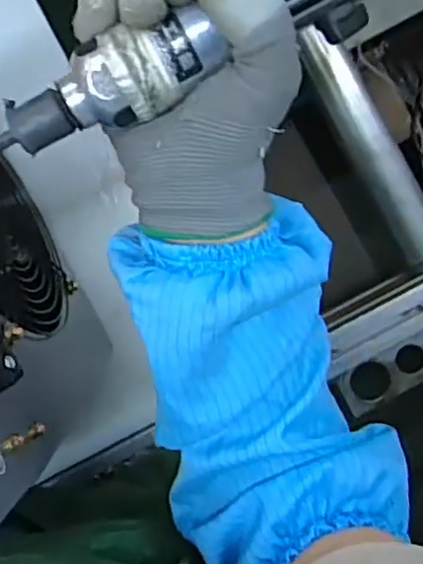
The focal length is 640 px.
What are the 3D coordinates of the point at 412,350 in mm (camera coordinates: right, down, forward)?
(198, 65, 635)

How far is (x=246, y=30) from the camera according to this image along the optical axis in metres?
0.231

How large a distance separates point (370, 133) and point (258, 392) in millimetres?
370

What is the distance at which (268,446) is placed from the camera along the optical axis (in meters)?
0.305

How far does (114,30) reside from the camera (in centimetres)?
24.7

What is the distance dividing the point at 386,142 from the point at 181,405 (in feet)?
1.294

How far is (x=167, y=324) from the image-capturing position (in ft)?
0.917

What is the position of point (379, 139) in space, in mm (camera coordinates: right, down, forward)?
(160, -136, 593)

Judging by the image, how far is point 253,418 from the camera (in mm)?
315

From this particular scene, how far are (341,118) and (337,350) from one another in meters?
0.221

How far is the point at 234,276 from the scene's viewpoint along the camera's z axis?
0.280 metres

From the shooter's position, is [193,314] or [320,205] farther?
[320,205]

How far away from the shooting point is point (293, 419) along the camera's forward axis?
1.001ft

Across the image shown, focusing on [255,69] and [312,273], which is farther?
[312,273]

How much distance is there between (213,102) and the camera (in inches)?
9.96

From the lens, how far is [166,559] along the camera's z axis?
1.213 ft

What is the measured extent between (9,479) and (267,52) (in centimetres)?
23.0

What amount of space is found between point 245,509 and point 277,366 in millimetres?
73

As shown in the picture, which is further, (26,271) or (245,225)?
(26,271)

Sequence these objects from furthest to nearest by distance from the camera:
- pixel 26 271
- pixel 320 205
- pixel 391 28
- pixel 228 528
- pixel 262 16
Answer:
pixel 320 205, pixel 391 28, pixel 26 271, pixel 228 528, pixel 262 16

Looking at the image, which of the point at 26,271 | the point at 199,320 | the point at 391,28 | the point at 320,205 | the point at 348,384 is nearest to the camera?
the point at 199,320

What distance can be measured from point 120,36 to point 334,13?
0.299ft

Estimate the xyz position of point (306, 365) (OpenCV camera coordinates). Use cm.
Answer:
(4.7, 4.0, 32.3)
